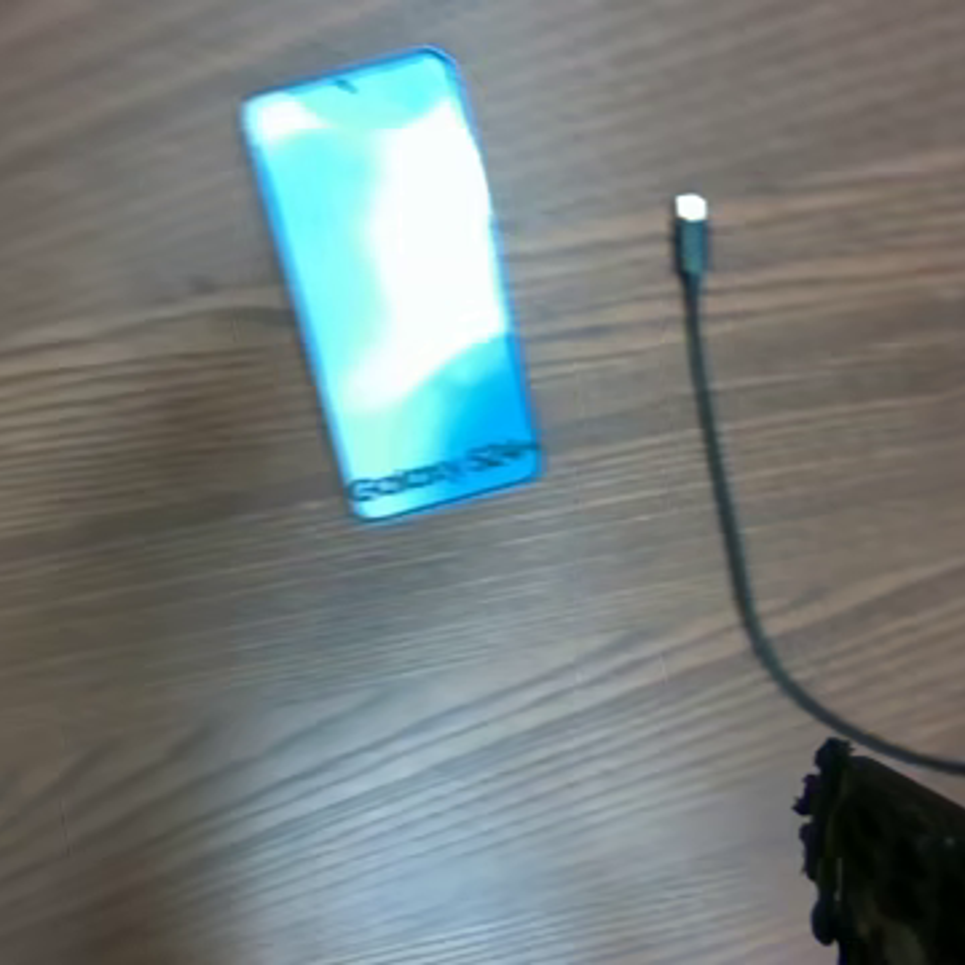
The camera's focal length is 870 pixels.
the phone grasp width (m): 0.07
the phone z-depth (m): 0.30
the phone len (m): 0.16
